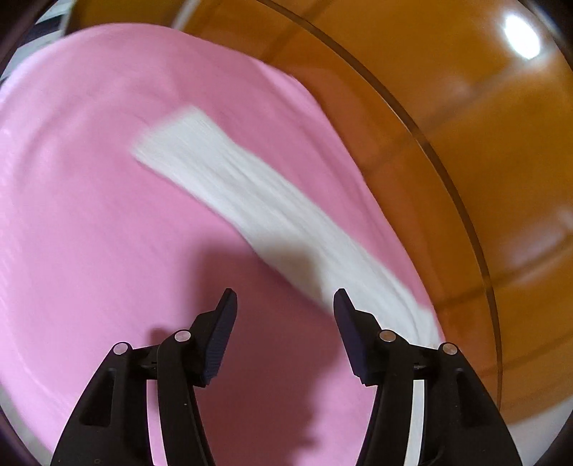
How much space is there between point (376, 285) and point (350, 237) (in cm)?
7.6

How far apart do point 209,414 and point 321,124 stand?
1.533ft

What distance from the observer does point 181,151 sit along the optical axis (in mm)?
170

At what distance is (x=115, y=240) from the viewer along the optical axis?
112 millimetres

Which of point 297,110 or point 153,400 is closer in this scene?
point 153,400

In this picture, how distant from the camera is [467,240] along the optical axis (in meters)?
0.361

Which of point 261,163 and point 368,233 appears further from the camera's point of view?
point 368,233

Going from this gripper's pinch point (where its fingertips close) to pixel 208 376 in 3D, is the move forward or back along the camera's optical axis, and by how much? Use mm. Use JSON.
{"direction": "back", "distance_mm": 65}

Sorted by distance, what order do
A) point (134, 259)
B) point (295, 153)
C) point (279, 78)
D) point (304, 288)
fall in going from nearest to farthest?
point (134, 259)
point (304, 288)
point (295, 153)
point (279, 78)

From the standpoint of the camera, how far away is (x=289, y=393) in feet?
0.465

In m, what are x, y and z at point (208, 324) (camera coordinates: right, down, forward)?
(-0.034, 0.037, 0.086)

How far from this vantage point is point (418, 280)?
0.413 m

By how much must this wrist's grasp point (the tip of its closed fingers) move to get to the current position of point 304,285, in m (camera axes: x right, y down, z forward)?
(0.017, 0.008, 0.069)

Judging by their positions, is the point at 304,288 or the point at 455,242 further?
the point at 455,242

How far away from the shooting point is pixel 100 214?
10.9 cm

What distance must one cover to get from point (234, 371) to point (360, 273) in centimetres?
19.4

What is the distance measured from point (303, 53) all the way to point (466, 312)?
76.2 cm

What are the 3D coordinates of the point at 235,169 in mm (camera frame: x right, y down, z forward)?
(-50, -67, 203)

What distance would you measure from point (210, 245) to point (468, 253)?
0.512 m

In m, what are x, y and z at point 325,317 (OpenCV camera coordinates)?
(0.037, 0.076, 0.198)

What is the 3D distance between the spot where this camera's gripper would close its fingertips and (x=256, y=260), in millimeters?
55

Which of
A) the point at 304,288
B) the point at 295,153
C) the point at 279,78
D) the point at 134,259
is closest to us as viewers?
the point at 134,259

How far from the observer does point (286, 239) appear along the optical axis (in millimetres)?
208

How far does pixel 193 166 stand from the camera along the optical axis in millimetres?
173

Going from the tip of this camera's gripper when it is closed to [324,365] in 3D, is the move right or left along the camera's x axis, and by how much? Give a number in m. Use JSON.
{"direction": "right", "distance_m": 0.034}

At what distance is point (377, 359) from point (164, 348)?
8.1 centimetres

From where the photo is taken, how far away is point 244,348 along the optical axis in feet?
0.457
